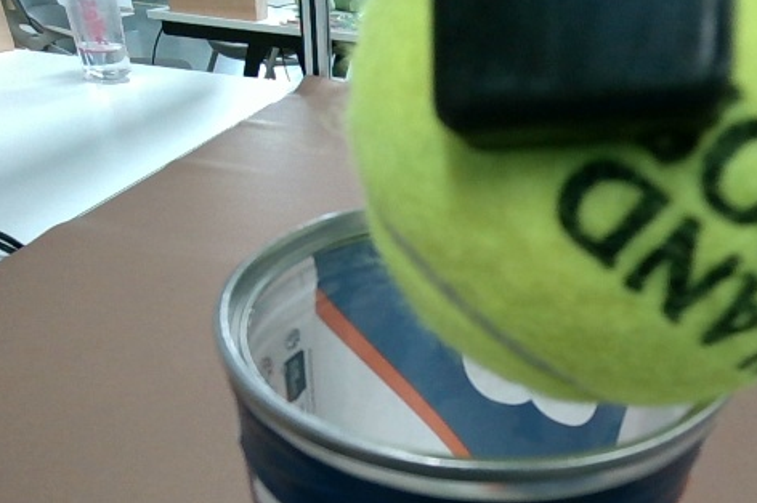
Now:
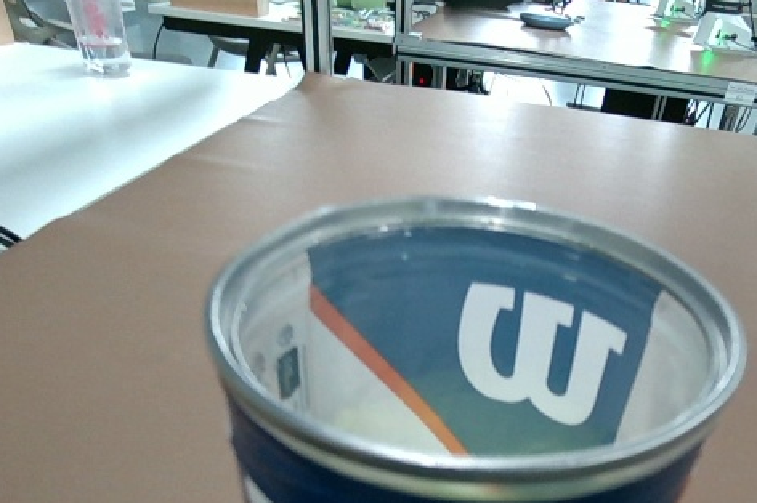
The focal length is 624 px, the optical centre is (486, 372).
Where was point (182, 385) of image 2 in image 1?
[184, 389]
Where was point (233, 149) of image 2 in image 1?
[233, 153]
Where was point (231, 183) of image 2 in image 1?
[232, 187]
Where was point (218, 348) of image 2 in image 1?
[228, 352]
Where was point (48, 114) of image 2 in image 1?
[49, 120]
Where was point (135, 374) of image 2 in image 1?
[138, 378]
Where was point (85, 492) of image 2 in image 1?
[89, 497]
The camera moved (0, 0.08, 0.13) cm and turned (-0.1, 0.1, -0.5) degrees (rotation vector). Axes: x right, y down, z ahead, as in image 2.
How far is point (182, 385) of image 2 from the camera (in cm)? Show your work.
Same point in image 1: (184, 389)
Lens distortion: small
Without the rotation = (184, 389) rotated by (0.1, -0.1, 0.5) degrees = (183, 385)
Disparity in x = 183 - 182 = 1 px, too small to triangulate
Depth ≈ 38.5 cm
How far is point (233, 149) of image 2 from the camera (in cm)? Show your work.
Same point in image 1: (233, 153)
Lens distortion: small
Without the rotation = (233, 153) rotated by (0.1, -0.1, 0.5) degrees = (234, 149)
Disparity in x = 234 - 233 = 1 px, too small to triangulate
Depth ≈ 76.1 cm
